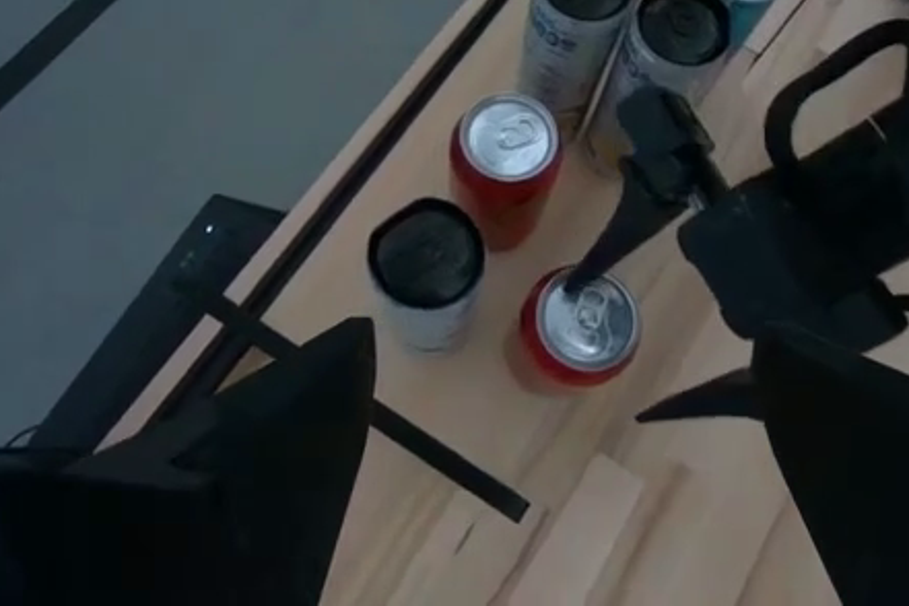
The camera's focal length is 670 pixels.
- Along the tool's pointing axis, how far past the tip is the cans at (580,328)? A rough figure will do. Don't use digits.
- Twenty-one centimetres.
